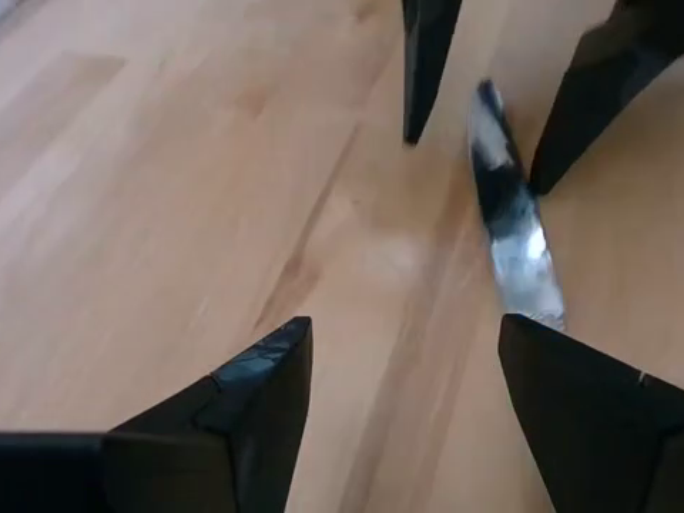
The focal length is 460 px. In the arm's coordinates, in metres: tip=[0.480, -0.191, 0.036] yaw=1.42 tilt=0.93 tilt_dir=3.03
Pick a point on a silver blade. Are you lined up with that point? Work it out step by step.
Silver blade: pixel (520, 254)
Going straight down, the gripper lands at: (402, 387)
Gap right in the picture ≈ 0.043 m
Gap up in the picture ≈ 0.043 m
Picture right, in the arm's axes = (cos(yaw), sin(yaw)) = (cos(1.42), sin(1.42)) = (0.150, 0.989)
Picture up, in the arm's axes = (-sin(yaw), cos(yaw)) = (-0.989, 0.150)
Move = gap right * picture right + gap up * picture up = 0.043 * (0.150, 0.989) + 0.043 * (-0.989, 0.150) = (-0.036, 0.049) m
New position = tip + move = (0.480, -0.191) + (-0.036, 0.049) = (0.444, -0.142) m
Length of the move = sqrt((-0.036)^2 + 0.049^2) = 0.061 m
Lined up (within 0.02 m)? 0.061 >= 0.02, so no
